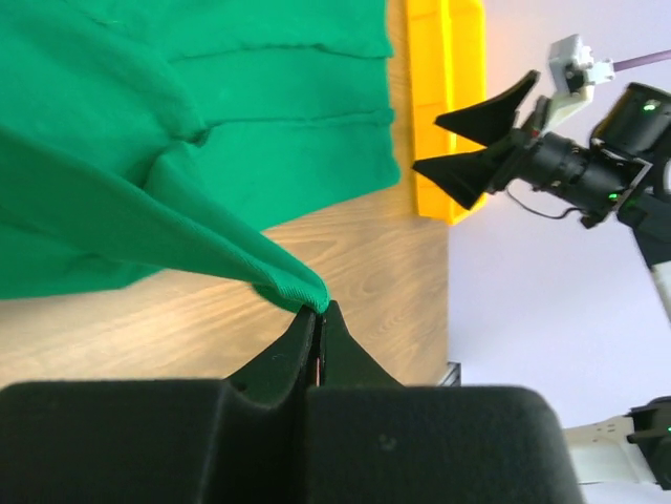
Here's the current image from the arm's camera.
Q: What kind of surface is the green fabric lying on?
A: A light wooden surface
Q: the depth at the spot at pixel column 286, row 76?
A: Estimated at 15.0 inches.
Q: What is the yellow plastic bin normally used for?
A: Holding or storing things
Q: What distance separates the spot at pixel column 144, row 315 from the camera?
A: The camera is 10.6 inches from the spot at pixel column 144, row 315.
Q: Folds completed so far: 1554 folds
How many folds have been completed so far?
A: So far, 1554 folds have been completed.
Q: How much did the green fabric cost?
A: Can't tell from the photo
